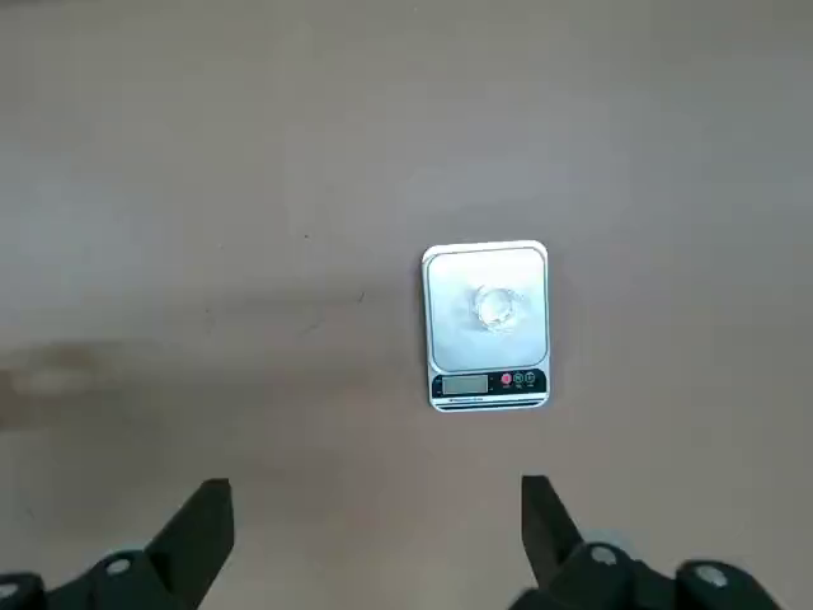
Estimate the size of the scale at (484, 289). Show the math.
Physical size ≈ 20.3 cm
Edge pixels: (483, 242), (492, 410)
Size in the image = √((492 − 483)² + (410 − 242)²) = 168 px
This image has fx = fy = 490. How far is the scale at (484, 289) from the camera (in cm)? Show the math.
Distance from the camera = focal length × physical size ÷ size in the image = 490 × 20.3 ÷ 168 = 59.2 cm
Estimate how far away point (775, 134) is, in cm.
57.0
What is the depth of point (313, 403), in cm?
62.0
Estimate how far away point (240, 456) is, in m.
0.63
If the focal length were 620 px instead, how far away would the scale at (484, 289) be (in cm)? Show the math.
Distance from the camera = focal length × physical size ÷ size in the image = 620 × 20.3 ÷ 168 = 74.9 cm
